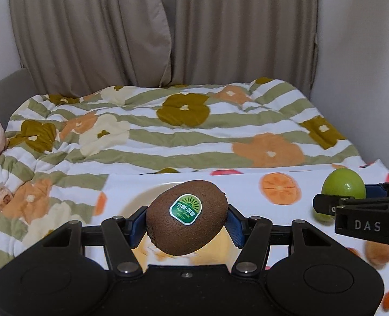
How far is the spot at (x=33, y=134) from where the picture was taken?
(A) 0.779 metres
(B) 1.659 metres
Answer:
A
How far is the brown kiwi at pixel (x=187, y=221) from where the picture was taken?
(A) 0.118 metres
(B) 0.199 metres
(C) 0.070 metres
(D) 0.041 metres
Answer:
A
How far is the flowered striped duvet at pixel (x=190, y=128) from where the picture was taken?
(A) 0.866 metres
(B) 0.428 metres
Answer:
A
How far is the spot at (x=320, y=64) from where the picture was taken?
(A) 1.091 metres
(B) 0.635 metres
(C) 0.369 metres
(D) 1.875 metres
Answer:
A
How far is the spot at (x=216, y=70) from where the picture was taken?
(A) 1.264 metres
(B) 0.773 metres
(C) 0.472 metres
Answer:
A
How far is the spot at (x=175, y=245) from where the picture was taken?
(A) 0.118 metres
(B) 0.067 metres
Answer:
A
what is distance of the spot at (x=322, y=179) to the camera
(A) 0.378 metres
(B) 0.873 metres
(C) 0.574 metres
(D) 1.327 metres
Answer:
A
